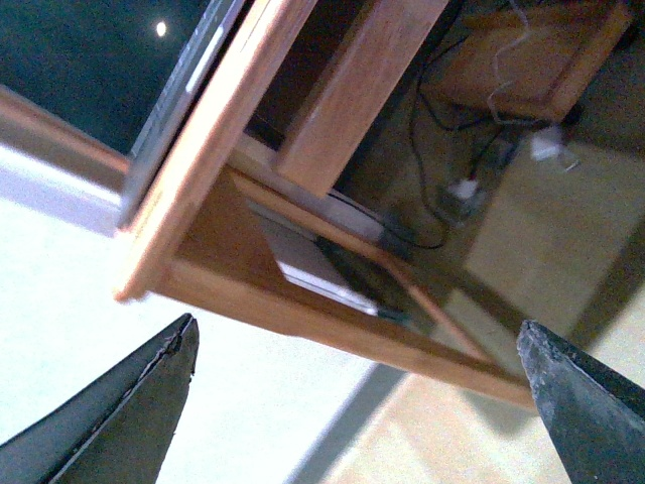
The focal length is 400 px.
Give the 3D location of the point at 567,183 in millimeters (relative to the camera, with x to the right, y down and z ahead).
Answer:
(508, -134, 824)

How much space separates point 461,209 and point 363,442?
623 mm

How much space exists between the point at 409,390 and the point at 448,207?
1.549 ft

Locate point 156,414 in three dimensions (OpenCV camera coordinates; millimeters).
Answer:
(-33, 33, 80)

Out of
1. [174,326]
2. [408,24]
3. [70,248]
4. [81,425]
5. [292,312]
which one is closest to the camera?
[81,425]

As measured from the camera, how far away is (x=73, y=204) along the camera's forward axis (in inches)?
21.99

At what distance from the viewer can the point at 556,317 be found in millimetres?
754

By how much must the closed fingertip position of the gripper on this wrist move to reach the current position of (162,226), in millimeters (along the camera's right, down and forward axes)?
(-118, -36, 174)

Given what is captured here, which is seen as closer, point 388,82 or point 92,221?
point 388,82

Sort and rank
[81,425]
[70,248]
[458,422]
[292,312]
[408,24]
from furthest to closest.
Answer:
[458,422] → [70,248] → [292,312] → [408,24] → [81,425]

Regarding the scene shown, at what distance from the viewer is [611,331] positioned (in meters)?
0.68

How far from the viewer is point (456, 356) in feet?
1.87

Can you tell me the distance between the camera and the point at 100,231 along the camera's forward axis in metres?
0.56

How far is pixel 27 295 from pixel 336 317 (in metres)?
0.44

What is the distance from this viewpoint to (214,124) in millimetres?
259

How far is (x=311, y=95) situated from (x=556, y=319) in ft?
2.27

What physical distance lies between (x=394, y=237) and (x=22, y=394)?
82.5 centimetres

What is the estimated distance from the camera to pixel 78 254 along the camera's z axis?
0.55 m

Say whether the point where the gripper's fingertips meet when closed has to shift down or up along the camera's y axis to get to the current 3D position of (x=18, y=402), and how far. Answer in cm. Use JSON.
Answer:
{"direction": "down", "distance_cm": 21.6}

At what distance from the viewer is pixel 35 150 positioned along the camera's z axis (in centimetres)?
56.4

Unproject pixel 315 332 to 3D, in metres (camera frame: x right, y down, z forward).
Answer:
(-0.006, 0.085, 0.405)

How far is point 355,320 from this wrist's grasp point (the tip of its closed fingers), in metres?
0.35

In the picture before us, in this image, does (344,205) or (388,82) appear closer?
(388,82)

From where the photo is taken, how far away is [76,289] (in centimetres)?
57.2

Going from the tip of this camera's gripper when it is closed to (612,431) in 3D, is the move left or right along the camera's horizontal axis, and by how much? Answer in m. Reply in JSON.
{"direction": "right", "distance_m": 0.044}

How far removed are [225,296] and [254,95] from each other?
6.65 inches

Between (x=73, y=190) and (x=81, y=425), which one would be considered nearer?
(x=81, y=425)
